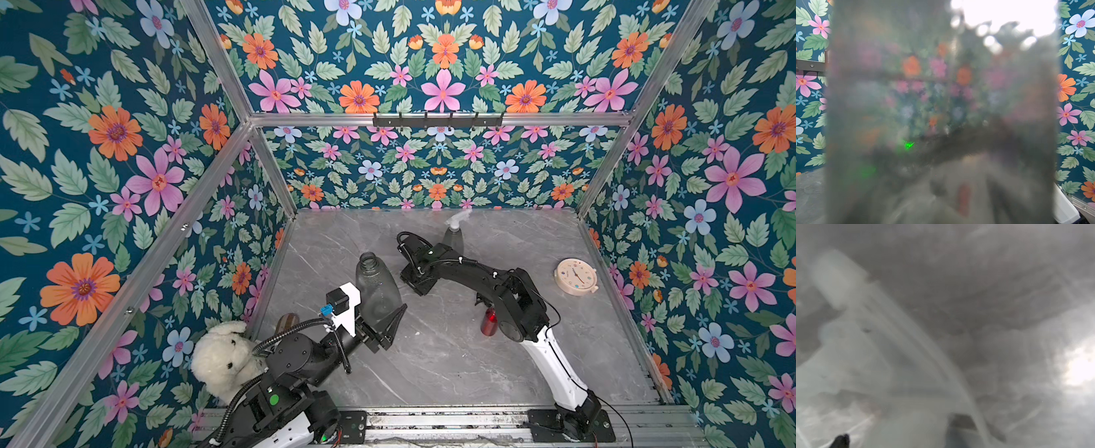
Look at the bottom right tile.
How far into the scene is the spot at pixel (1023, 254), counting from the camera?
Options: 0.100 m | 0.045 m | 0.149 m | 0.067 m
0.067 m
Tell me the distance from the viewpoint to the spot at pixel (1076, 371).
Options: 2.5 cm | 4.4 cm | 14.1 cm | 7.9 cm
7.9 cm
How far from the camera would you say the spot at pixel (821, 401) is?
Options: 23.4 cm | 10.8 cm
10.8 cm
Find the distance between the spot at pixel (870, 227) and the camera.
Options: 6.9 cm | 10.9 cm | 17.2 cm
6.9 cm
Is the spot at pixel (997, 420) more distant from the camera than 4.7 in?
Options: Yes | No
No
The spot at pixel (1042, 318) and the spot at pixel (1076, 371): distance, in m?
0.019 m
